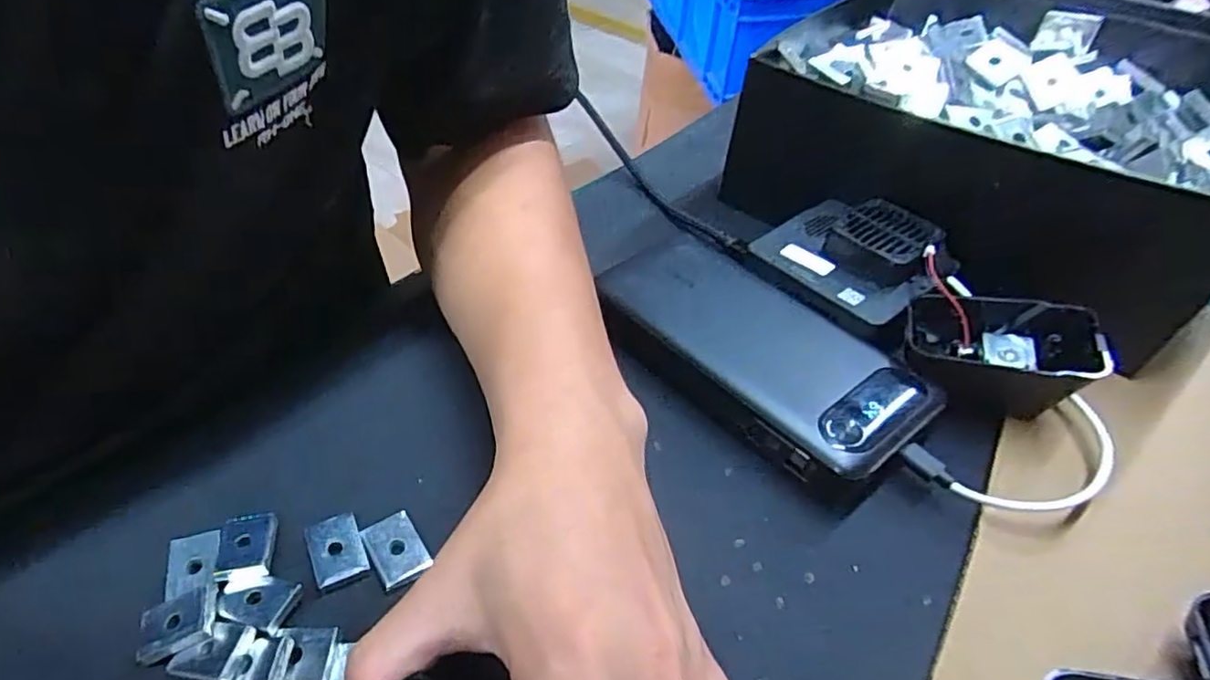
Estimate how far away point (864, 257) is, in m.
0.307
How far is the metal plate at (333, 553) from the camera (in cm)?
25.3
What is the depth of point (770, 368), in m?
0.296
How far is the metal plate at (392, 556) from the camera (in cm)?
25.3
